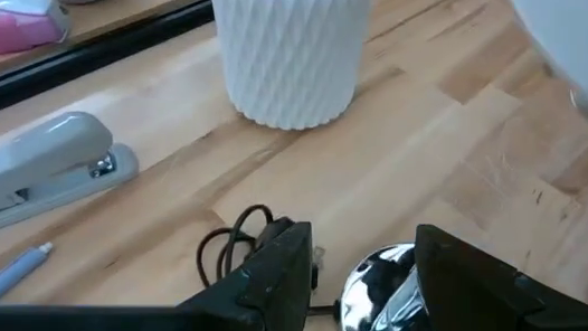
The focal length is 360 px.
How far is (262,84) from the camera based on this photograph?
27.3cm

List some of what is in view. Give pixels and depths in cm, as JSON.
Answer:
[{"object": "blue pen", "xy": [10, 274], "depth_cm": 23.1}, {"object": "grey stapler", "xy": [32, 175], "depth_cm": 24.9}, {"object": "round silver socket", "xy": [390, 308], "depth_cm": 20.9}, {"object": "white ribbed cup", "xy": [290, 46], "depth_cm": 24.5}]

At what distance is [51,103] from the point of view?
0.336 metres

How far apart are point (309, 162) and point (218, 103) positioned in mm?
106

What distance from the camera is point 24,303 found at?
0.226 metres

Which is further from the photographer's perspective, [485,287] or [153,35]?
[153,35]

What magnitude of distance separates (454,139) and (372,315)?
0.185m

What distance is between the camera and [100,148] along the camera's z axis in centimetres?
26.4

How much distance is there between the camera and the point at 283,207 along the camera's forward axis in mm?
272

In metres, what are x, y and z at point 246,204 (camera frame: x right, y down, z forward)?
(-0.035, 0.029, 0.274)

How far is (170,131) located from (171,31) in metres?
0.138

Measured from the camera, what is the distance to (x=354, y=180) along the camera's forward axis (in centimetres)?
28.8

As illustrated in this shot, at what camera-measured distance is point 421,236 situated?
9.7cm

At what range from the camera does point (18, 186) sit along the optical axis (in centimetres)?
24.9

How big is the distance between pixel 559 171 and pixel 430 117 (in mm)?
119

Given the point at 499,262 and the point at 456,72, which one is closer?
the point at 499,262

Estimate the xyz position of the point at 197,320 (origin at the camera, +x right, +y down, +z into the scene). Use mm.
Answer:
(-10, 16, 37)

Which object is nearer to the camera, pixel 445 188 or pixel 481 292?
pixel 481 292
